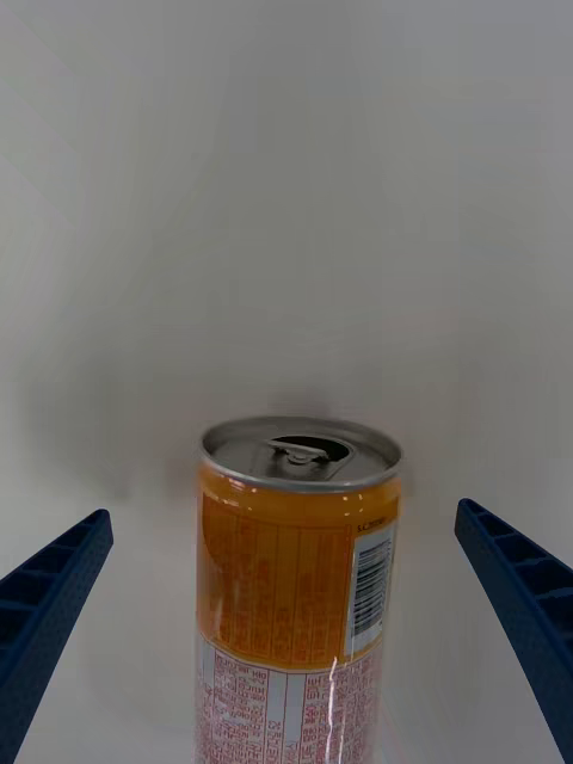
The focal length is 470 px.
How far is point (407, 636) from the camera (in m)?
0.16
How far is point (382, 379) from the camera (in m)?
0.14
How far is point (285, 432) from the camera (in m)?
0.14
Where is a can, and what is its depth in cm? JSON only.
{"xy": [299, 584], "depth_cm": 10.1}
